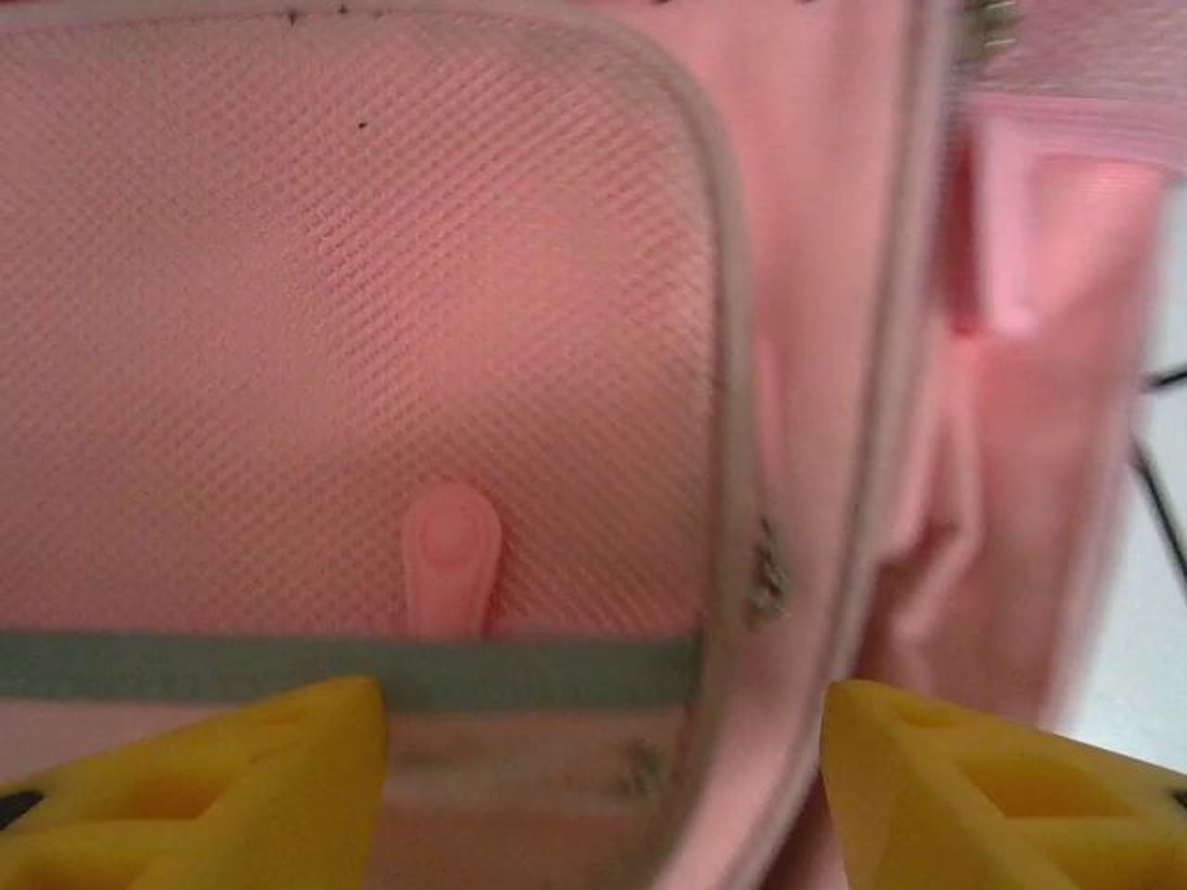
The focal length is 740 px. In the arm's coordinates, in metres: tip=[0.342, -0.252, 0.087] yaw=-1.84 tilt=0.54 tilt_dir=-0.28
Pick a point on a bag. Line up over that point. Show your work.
Bag: pixel (607, 375)
Spot straight below the gripper: (600, 708)
Error right in the picture ≈ 0.001 m
Error up in the picture ≈ 0.045 m
Picture right, in the arm's axes = (cos(yaw), sin(yaw)) = (cos(-1.84), sin(-1.84)) = (-0.266, -0.964)
Picture up, in the arm's axes = (-sin(yaw), cos(yaw)) = (0.964, -0.266)
Move = error right × picture right + error up × picture up = 0.001 × (-0.266, -0.964) + 0.045 × (0.964, -0.266) = (0.043, -0.013) m
Goal = tip + move = (0.342, -0.252) + (0.043, -0.013) = (0.385, -0.265) m
Length of the move = √(0.043² + (-0.013)²) = 0.045 m
Lined up already (within 0.02 m)? 0.045 ≥ 0.02, so no
